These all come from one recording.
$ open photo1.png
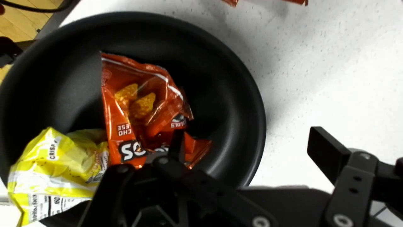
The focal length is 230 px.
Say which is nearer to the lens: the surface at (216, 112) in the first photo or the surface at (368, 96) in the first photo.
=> the surface at (216, 112) in the first photo
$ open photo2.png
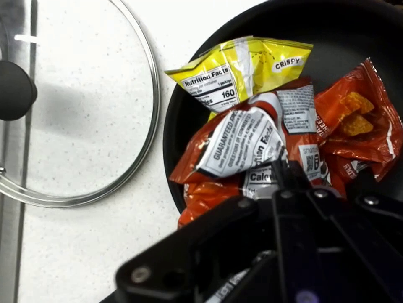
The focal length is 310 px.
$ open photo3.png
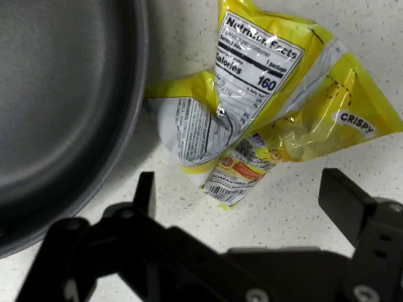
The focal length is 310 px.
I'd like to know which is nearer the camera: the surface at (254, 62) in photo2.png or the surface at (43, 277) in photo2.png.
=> the surface at (254, 62) in photo2.png
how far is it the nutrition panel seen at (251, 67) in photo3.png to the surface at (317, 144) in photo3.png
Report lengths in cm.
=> about 6.0 centimetres
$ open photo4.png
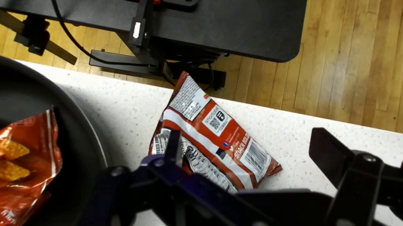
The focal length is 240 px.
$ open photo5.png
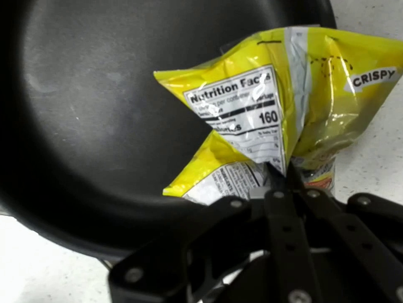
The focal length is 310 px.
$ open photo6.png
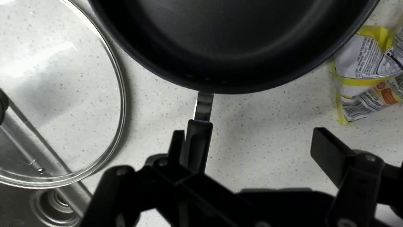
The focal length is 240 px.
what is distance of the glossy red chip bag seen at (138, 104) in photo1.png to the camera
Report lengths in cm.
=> about 23.8 centimetres
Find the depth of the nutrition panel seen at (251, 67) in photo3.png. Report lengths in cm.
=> about 17.3 centimetres
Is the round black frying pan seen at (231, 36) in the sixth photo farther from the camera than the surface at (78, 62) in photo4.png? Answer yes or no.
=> no
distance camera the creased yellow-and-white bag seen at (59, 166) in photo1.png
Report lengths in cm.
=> about 21.7 centimetres
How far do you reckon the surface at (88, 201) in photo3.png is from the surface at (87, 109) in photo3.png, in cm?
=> about 7.2 centimetres
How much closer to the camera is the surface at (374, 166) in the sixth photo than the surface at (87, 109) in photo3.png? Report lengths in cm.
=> 11.5 centimetres
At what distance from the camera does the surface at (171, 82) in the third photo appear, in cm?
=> about 21.4 centimetres
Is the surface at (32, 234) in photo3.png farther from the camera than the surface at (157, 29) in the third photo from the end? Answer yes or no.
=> no
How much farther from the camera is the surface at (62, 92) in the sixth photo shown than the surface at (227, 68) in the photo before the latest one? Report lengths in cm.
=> 16.9 centimetres
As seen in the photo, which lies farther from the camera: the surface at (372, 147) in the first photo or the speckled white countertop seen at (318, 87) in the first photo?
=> the surface at (372, 147) in the first photo
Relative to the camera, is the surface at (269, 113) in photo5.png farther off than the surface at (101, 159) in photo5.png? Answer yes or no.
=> no
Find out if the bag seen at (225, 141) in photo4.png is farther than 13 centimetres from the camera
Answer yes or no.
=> yes
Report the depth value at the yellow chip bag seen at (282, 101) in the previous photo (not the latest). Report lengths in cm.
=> about 14.0 centimetres
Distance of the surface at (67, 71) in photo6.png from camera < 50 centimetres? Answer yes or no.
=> yes
